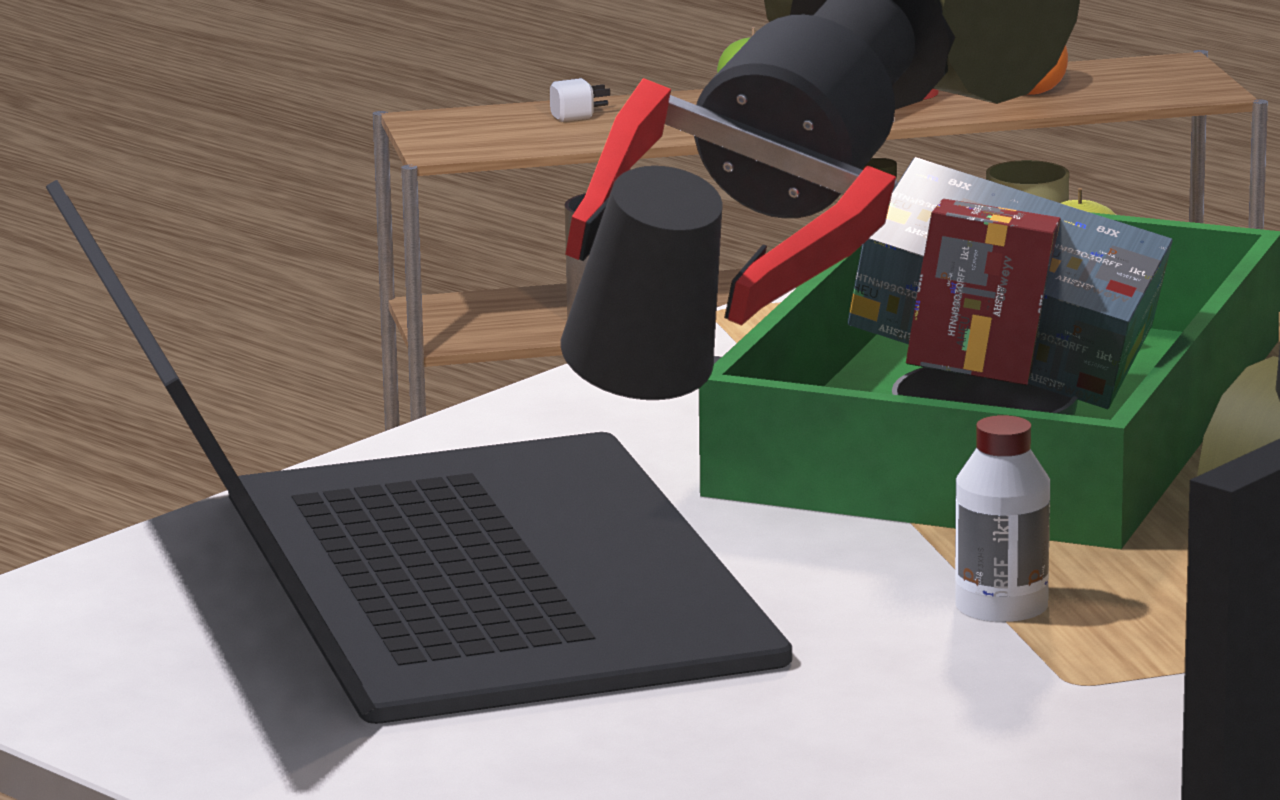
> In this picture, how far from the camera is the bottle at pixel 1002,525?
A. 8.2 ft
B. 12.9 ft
A. 8.2 ft
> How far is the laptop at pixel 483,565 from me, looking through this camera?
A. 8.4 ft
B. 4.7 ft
A. 8.4 ft
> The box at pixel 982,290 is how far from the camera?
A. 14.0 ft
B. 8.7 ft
B. 8.7 ft
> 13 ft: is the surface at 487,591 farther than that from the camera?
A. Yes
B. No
B. No
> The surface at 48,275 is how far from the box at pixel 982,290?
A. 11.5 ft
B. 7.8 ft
A. 11.5 ft
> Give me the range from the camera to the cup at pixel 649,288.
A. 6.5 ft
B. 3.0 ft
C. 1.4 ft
A. 6.5 ft
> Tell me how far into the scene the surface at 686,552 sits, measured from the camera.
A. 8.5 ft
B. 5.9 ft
A. 8.5 ft
